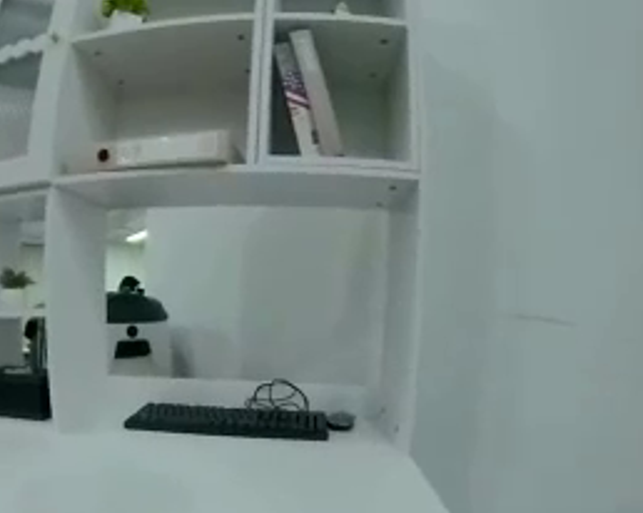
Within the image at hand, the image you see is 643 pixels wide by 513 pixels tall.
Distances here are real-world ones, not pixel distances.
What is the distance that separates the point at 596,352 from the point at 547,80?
57.9cm

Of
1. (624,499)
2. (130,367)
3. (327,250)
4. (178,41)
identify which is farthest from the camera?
(130,367)

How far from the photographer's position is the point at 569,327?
674 millimetres

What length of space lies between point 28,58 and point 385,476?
1076mm

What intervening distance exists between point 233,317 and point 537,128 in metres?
1.103

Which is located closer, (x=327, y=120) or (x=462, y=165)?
(x=327, y=120)

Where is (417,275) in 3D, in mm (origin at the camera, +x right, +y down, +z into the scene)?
(168, 29, 660)

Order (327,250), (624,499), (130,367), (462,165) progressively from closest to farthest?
(624,499) < (462,165) < (327,250) < (130,367)

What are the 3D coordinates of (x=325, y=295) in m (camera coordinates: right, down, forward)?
(0.011, 0.112, 1.109)

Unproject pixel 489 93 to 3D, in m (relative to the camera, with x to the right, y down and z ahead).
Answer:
(0.390, -0.395, 0.864)

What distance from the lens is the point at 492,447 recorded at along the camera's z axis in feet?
2.375

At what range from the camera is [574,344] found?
66.0 cm

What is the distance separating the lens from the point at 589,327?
2.126ft

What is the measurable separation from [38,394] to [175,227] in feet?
3.577

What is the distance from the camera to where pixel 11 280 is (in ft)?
2.170

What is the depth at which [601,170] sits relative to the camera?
26.63 inches

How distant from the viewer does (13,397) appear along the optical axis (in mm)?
613

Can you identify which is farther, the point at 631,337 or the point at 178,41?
the point at 178,41

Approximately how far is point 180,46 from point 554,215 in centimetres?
83.6

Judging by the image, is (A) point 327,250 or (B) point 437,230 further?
(A) point 327,250

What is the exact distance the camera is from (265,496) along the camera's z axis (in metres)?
0.441

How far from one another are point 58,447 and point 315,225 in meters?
0.886

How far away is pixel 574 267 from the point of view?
68.9cm
